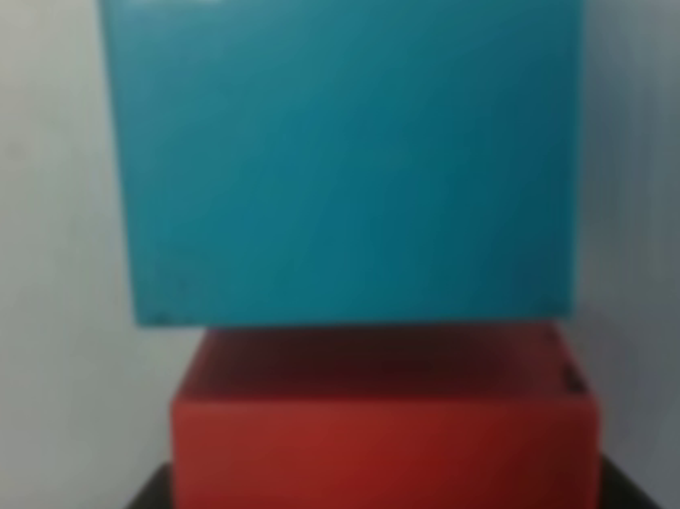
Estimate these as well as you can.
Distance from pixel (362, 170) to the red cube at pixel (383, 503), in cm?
3.5 cm
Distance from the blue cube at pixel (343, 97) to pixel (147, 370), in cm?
6.4 cm
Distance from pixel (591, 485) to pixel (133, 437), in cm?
6.4 cm
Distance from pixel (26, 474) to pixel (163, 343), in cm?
2.7 cm
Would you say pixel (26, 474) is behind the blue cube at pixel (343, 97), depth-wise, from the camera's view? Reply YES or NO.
YES
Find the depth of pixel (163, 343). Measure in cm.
13.0 cm
